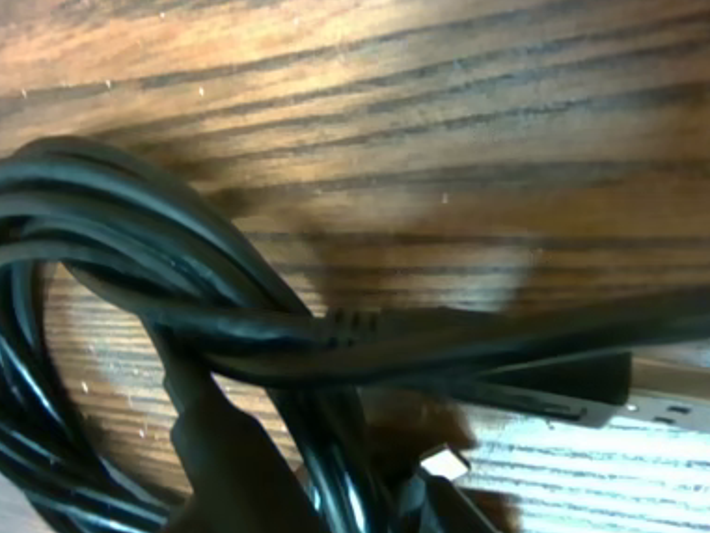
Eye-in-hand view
<question>What is the depth value of the surface at <207, 189>?
A. 0.113 m
B. 0.058 m</question>
<answer>A</answer>
<question>Let me check the distance from the surface at <34, 457> to the surface at <377, 213>.
A. 0.118 m
B. 0.081 m</question>
<answer>A</answer>
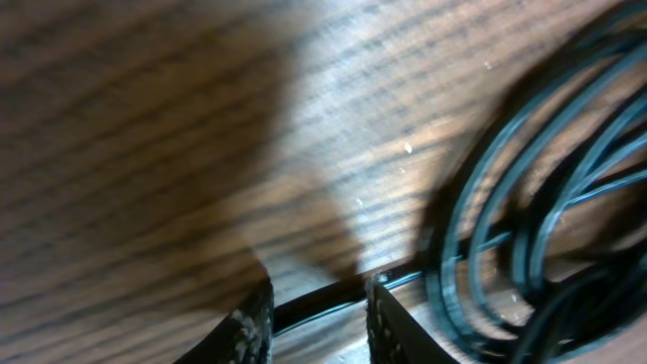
<question>What is the depth value of the surface at <518, 251>?
A. 0.111 m
B. 0.054 m</question>
<answer>A</answer>
<question>Let me check the distance from the surface at <495, 232> to the surface at <189, 103>.
A. 0.029 m
B. 0.054 m
C. 0.186 m
D. 0.100 m</question>
<answer>D</answer>
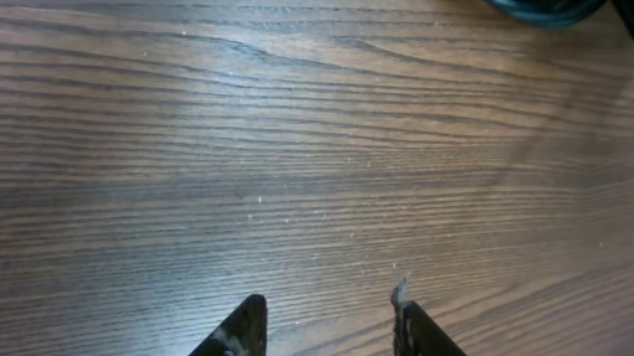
<question>What is the depth value of the surface at <508, 109>?
A. 0.927 m
B. 0.256 m
C. 0.487 m</question>
<answer>B</answer>
<question>Let me check the distance from the surface at <508, 109> to the surface at <145, 314>.
A. 0.127 m
B. 0.066 m
C. 0.245 m
D. 0.034 m</question>
<answer>C</answer>
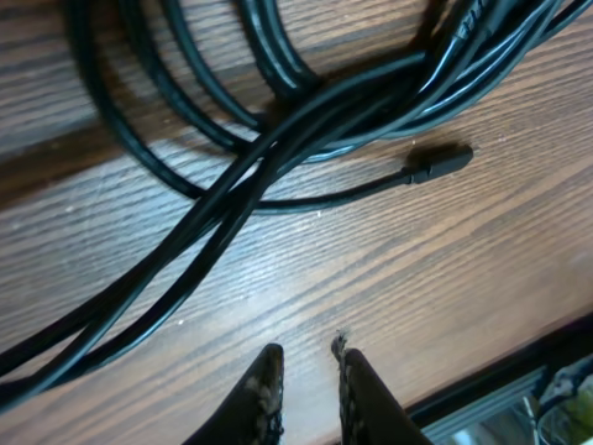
<question>What is the depth value of the surface at <465, 255>?
A. 0.206 m
B. 0.142 m</question>
<answer>A</answer>
<question>Let me check the distance from the surface at <314, 221> to the surface at <252, 190>.
A. 0.083 m
B. 0.050 m</question>
<answer>B</answer>
